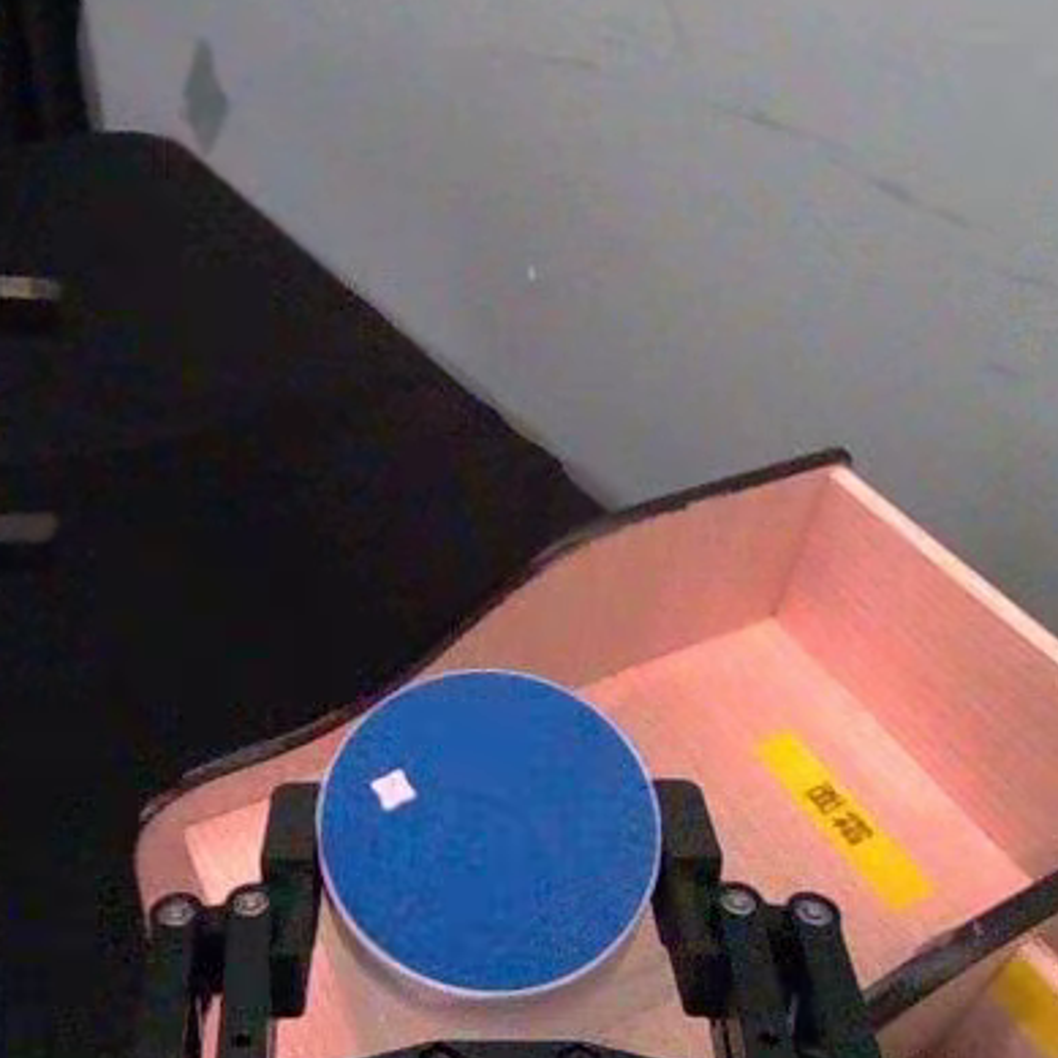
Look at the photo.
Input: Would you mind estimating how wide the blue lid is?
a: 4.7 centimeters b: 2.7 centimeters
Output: a
